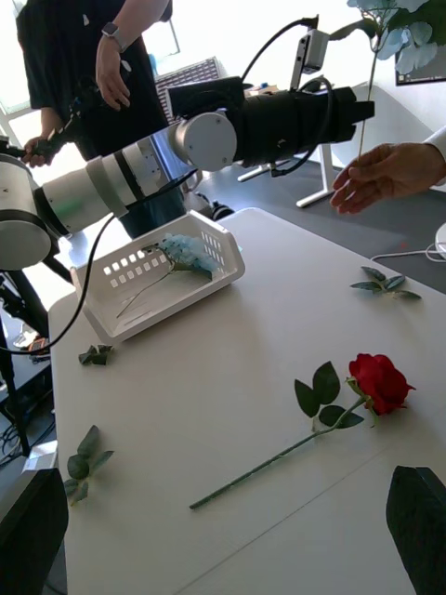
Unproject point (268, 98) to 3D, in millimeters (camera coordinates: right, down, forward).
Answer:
(62, -252, 454)

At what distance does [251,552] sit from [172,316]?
0.52 meters

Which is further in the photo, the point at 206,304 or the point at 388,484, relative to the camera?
the point at 206,304

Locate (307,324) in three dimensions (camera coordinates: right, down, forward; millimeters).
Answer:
(169, 50, 698)

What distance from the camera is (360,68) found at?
8.164 ft

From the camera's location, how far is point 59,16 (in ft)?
3.78

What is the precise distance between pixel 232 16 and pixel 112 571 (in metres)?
4.30

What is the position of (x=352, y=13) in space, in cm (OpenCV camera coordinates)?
(87.6, -186.3, 235.6)

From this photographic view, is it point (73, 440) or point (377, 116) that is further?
point (377, 116)

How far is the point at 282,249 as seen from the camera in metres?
0.95

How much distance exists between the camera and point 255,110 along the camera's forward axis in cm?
44.5

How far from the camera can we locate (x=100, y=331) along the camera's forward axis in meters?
0.77

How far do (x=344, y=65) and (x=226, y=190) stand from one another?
146.0 cm

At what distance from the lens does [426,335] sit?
1.968 feet

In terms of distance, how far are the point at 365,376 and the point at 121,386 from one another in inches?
17.65

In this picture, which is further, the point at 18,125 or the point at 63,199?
the point at 18,125

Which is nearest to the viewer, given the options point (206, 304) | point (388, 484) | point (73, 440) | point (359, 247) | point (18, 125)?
point (388, 484)

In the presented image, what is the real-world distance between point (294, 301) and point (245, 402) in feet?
0.86

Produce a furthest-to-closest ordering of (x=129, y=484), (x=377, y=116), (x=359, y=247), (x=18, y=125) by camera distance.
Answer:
1. (x=18, y=125)
2. (x=377, y=116)
3. (x=359, y=247)
4. (x=129, y=484)

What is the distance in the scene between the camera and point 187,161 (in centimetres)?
44.9

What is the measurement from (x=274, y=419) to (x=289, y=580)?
0.668 ft

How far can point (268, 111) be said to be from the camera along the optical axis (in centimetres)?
44.8

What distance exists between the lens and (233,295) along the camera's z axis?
0.85 m
